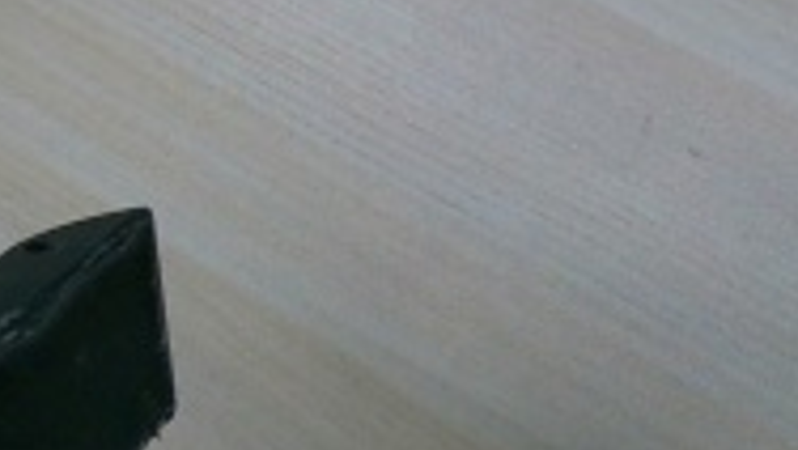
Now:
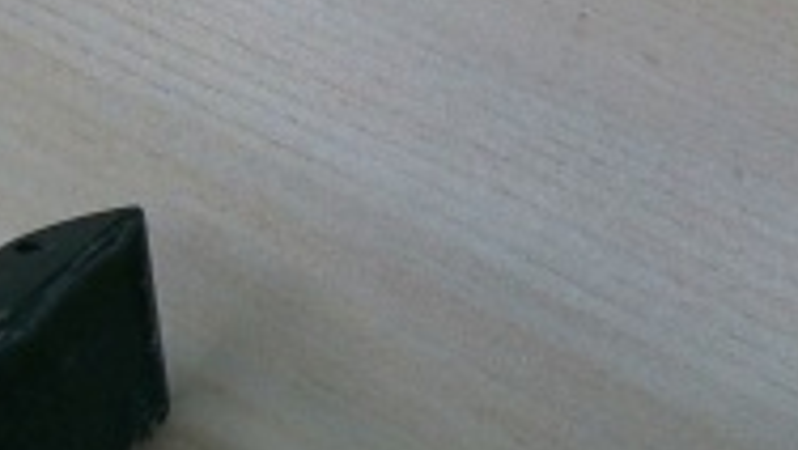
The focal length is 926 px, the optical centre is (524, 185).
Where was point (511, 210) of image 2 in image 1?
[590, 253]
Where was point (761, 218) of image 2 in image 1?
[758, 268]
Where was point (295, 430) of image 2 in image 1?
[446, 392]
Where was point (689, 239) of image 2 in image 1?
[709, 280]
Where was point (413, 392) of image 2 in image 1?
[523, 372]
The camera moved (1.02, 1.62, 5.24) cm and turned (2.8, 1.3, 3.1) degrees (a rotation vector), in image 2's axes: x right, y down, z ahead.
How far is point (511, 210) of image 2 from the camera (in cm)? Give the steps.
In image 1: (590, 253)
Lens distortion: small
Corrected for the turn = (590, 253) rotated by (-2.8, -1.3, -3.1) degrees = (574, 295)
Shift in y = 295 - 210 = 85 px
Pixels from centre = 295 - 185 = 110 px
Depth = (focal length * move down - pixels from centre * move ahead) / shift = (926 * 1.62 - 110 * 5.24) / 85 = (1500.12 - 576.4) / 85 = 923.72 / 85 = 10.9 cm
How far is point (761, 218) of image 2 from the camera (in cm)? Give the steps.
In image 1: (758, 268)
Lens distortion: small
Corrected for the turn = (758, 268) rotated by (-2.8, -1.3, -3.1) degrees = (742, 301)
Shift in y = 301 - 218 = 83 px
Pixels from centre = 301 - 185 = 116 px
Depth = (focal length * move down - pixels from centre * move ahead) / shift = (926 * 1.62 - 116 * 5.24) / 83 = (1500.12 - 607.84) / 83 = 892.28 / 83 = 10.8 cm
